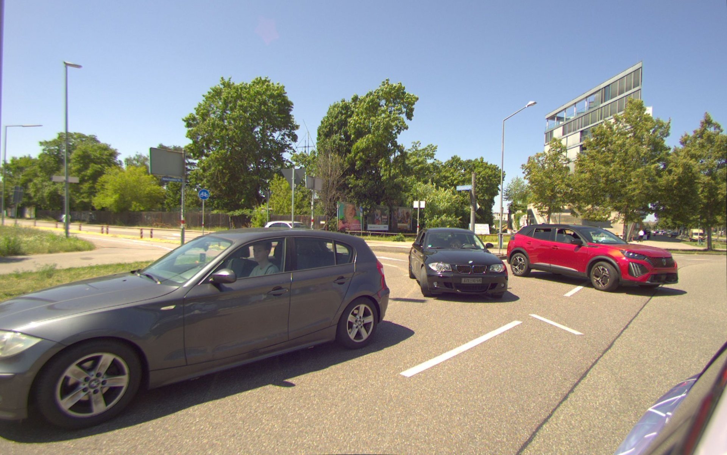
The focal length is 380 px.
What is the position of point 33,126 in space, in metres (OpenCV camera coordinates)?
(-27.89, -7.97, 32.24)

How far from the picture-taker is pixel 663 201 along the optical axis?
31482mm

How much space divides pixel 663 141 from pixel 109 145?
236 ft

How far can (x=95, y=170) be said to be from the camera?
5580 cm

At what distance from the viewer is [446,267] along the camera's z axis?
7.60 metres

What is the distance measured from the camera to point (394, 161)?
132 ft

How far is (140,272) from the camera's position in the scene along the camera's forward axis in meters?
3.81

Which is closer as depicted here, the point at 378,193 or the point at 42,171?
the point at 378,193

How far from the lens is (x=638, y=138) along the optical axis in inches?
1225

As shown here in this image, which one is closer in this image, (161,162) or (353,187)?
(161,162)

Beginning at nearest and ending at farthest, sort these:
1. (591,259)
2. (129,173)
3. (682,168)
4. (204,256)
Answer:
(204,256)
(591,259)
(682,168)
(129,173)

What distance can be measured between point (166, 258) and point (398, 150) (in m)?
31.5

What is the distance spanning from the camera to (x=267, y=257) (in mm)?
4155

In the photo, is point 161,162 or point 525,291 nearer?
point 525,291

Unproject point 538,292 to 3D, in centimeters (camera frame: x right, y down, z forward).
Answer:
(401, 148, 837)

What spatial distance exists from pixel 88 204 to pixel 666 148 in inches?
2808

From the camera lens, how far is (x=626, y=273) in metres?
8.41

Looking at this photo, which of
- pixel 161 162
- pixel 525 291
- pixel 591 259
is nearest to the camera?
pixel 525 291

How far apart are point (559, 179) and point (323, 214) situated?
20856mm

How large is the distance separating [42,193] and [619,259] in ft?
265

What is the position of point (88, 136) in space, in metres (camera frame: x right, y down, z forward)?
(-48.45, -14.85, 67.27)

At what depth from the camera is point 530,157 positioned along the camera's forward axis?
32.9m

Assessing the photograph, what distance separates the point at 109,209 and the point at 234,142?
19592mm
